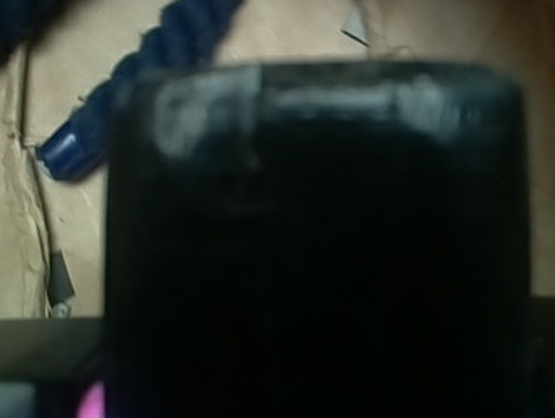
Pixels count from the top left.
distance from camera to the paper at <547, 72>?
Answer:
15.6 cm, roughly.
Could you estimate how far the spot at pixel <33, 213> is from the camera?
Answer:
It's 15.1 cm away.
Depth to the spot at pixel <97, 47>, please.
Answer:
Its depth is about 15.4 cm.
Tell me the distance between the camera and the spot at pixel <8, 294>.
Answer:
The camera is 15.1 cm from the spot at pixel <8, 294>.
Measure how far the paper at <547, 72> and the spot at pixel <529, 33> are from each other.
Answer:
It comes to 1.3 cm.
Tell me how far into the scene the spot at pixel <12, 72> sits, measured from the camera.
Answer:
14.8 cm from the camera.
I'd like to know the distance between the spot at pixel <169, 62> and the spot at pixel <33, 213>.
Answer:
Somewhere around 5.8 cm.
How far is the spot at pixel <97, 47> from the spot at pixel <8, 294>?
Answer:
Looks like 7.5 cm.
